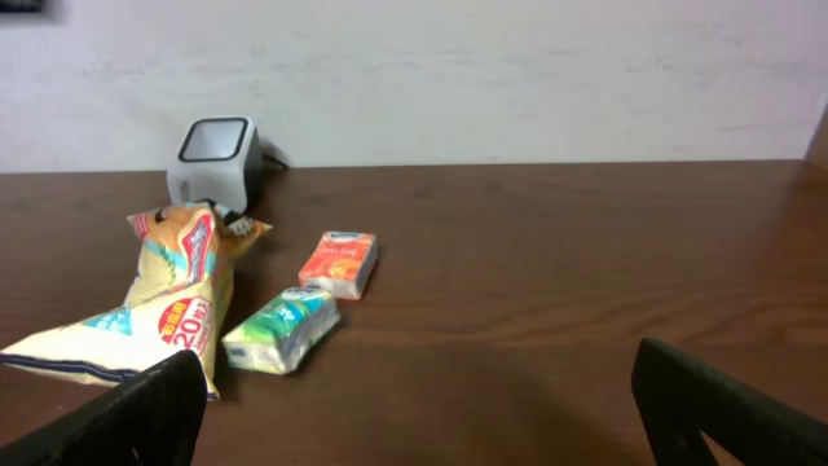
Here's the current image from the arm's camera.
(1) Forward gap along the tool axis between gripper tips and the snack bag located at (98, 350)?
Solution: Looks like 131 millimeters.
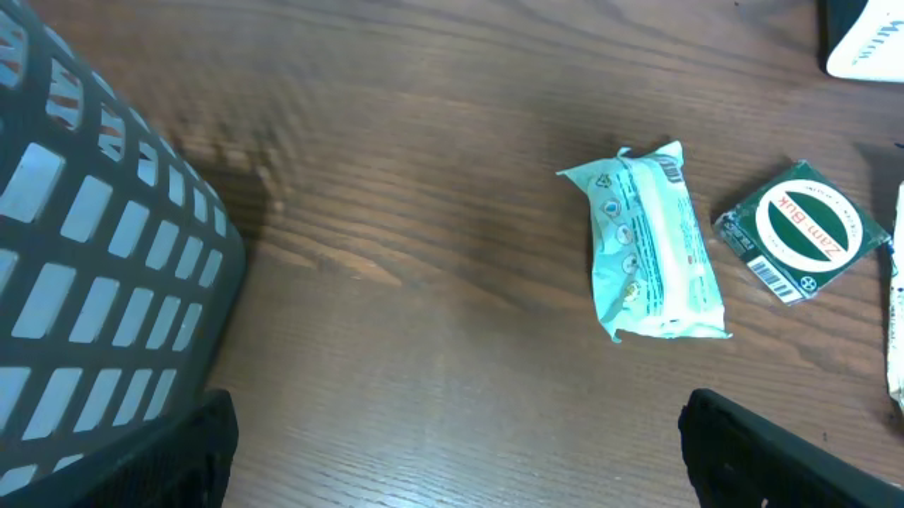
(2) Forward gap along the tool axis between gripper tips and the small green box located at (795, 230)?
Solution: Looks like 170 millimeters.
